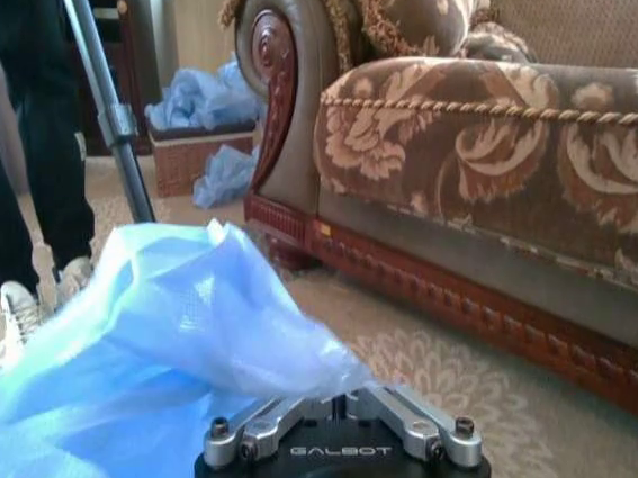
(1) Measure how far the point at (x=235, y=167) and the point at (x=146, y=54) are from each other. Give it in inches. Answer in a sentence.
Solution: The segment joining the point at (x=235, y=167) and the point at (x=146, y=54) has a length of 37.7 in.
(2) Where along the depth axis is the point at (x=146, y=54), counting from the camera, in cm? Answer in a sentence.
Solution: From the lens, the point at (x=146, y=54) is about 197.9 cm away.
